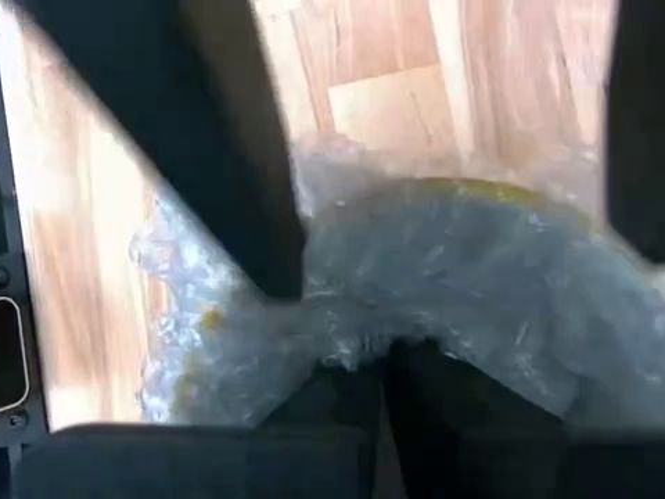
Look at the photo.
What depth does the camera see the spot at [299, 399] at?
6.4 centimeters
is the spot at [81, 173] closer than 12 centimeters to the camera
no
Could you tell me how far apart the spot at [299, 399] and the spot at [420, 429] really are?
2.3 centimeters
